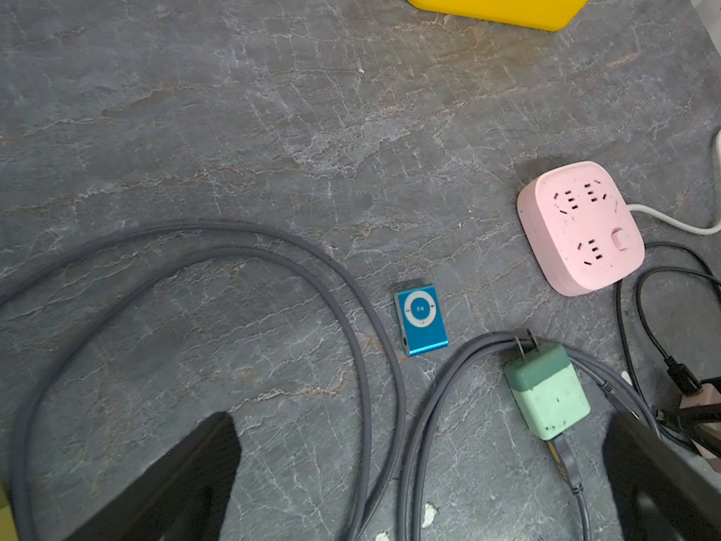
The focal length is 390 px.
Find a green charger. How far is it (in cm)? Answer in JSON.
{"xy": [544, 382], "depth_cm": 25.6}
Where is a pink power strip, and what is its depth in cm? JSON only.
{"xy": [575, 215], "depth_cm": 31.9}
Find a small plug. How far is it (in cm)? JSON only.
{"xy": [682, 377], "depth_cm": 31.8}
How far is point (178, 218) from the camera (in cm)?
23.5
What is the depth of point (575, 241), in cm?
31.0
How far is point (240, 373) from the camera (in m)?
0.22
